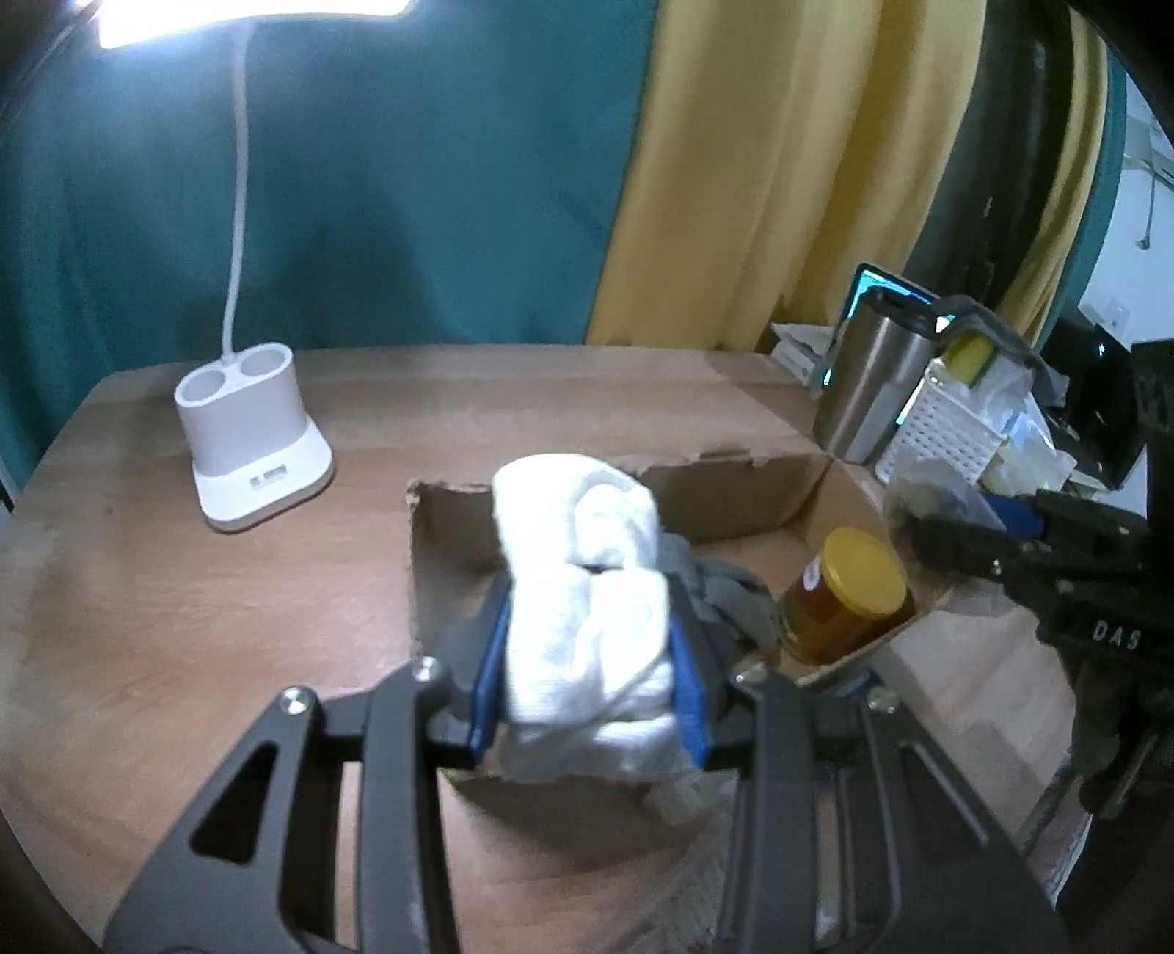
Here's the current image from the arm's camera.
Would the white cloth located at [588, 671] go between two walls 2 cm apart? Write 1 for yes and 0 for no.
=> 0
